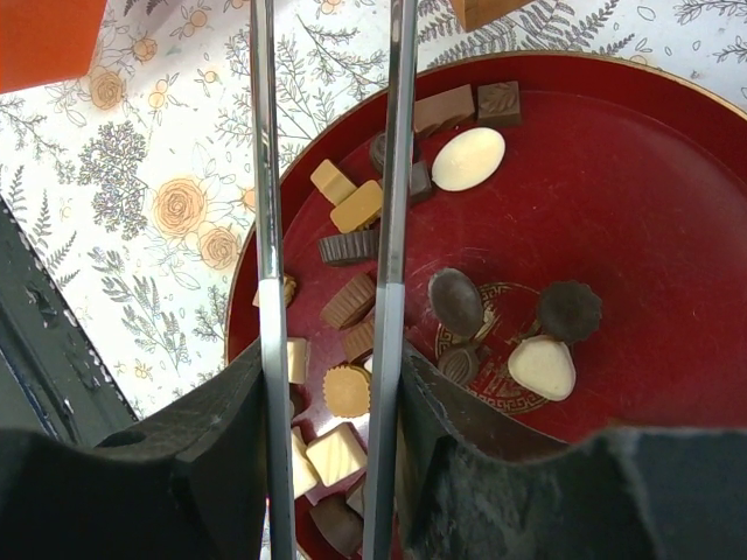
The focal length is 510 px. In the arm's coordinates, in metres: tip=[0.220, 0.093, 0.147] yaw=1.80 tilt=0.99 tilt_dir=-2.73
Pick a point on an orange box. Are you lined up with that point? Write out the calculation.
Orange box: pixel (19, 43)
Spot straight below the gripper: (401, 339)
Error right in the picture ≈ -0.178 m
Error up in the picture ≈ 0.150 m
Picture right, in the arm's axes = (cos(yaw), sin(yaw)) = (cos(1.80), sin(1.80)) = (-0.227, 0.974)
Picture up, in the arm's axes = (-sin(yaw), cos(yaw)) = (-0.974, -0.227)
Move = error right × picture right + error up × picture up = -0.178 × (-0.227, 0.974) + 0.150 × (-0.974, -0.227) = (-0.106, -0.207) m
Target = tip + move = (0.220, 0.093) + (-0.106, -0.207) = (0.114, -0.114) m
Distance to move = √((-0.106)² + (-0.207)²) = 0.233 m
Lined up (within 0.02 m)? 0.233 ≥ 0.02, so no
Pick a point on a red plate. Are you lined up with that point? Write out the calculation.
Red plate: pixel (648, 198)
Spot straight below the gripper: (401, 339)
Error right in the picture ≈ 0.126 m
Error up in the picture ≈ 0.071 m
Picture right, in the arm's axes = (cos(yaw), sin(yaw)) = (cos(1.80), sin(1.80)) = (-0.227, 0.974)
Picture up, in the arm's axes = (-sin(yaw), cos(yaw)) = (-0.974, -0.227)
Move = error right × picture right + error up × picture up = 0.126 × (-0.227, 0.974) + 0.071 × (-0.974, -0.227) = (-0.098, 0.107) m
Target = tip + move = (0.220, 0.093) + (-0.098, 0.107) = (0.122, 0.200) m
Distance to move = √((-0.098)² + 0.107²) = 0.145 m
Lined up (within 0.02 m)? 0.145 ≥ 0.02, so no
